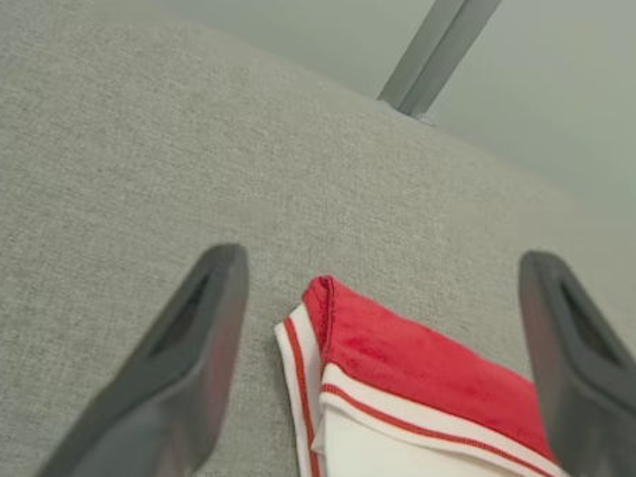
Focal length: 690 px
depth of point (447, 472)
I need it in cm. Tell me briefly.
The depth is 24.9 cm.
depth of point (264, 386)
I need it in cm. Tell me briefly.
The depth is 24.4 cm.
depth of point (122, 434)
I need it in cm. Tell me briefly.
The depth is 7.7 cm.
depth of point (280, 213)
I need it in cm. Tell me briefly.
The depth is 31.1 cm.
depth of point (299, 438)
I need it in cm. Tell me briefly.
The depth is 23.4 cm.
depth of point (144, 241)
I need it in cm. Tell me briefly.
The depth is 26.4 cm.
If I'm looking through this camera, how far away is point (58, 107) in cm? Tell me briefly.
Around 29.6 cm.
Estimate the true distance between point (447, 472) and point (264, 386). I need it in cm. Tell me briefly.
My estimate is 7.4 cm.
